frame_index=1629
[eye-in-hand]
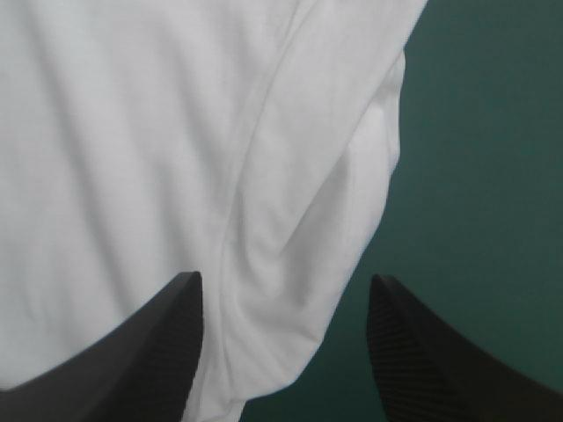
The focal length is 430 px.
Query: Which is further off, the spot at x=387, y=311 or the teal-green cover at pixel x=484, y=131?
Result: The teal-green cover at pixel x=484, y=131
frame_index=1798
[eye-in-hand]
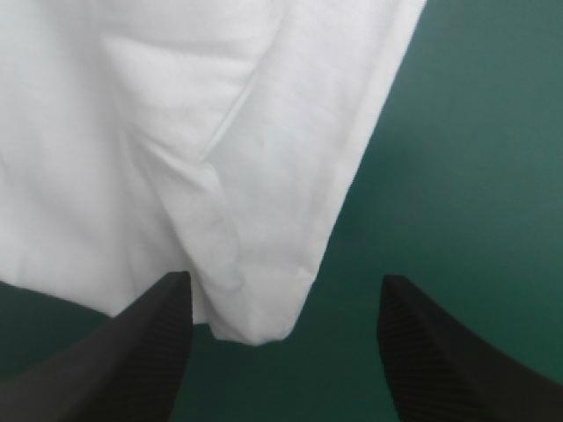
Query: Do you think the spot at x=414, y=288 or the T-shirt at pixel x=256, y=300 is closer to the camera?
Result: The spot at x=414, y=288
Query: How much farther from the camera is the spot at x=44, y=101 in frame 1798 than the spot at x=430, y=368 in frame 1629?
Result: 6.3 cm
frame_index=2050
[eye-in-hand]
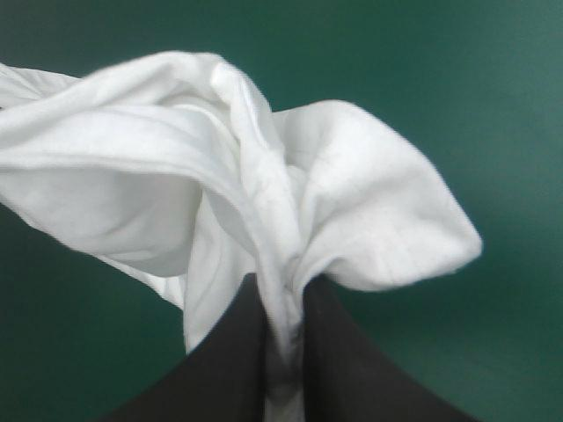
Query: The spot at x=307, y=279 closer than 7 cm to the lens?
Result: No
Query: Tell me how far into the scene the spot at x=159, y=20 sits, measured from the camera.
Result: 37.2 cm
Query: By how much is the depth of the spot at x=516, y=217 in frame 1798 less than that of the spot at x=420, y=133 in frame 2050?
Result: 9.5 cm
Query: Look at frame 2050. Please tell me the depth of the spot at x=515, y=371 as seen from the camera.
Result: 21.2 cm
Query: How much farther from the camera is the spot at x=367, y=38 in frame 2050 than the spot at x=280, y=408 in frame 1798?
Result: 9.4 cm
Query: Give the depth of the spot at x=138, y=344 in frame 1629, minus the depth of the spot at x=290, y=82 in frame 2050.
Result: -21.7 cm
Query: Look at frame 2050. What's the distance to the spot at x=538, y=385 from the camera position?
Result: 20.7 cm
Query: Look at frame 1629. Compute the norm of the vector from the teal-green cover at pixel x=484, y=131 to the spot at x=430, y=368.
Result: 17.2 cm
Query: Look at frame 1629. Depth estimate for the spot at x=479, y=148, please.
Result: 22.0 cm
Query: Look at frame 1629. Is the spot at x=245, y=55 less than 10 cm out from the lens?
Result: No
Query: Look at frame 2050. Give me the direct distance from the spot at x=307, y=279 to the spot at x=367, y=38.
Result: 20.6 cm
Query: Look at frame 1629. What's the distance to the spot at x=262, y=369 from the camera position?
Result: 22.1 cm
